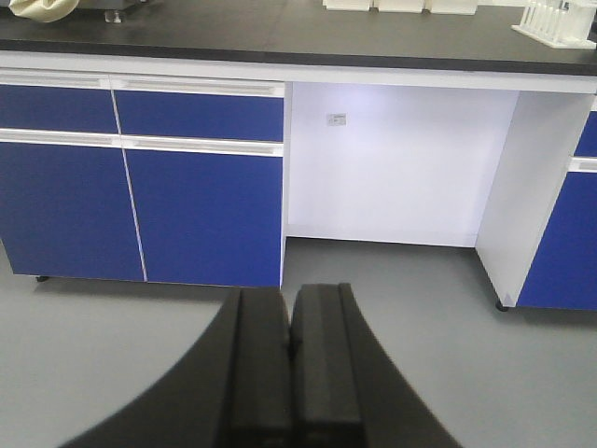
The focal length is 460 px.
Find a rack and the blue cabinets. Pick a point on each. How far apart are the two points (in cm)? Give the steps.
Rack: pixel (558, 21), depth: about 106.3 cm
Blue cabinets: pixel (201, 187), depth: about 114.5 cm
Offset in the image plane: about 91.2 cm
Depth offset = 114.5 - 106.3 = 8.2 cm
Straight-line distance = sqrt(offset in the image plane^2 + depth offset^2) = sqrt(91.2^2 + 8.2^2) = 91.6 cm
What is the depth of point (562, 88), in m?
0.949
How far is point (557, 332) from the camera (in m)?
1.260
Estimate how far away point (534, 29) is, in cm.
115.0
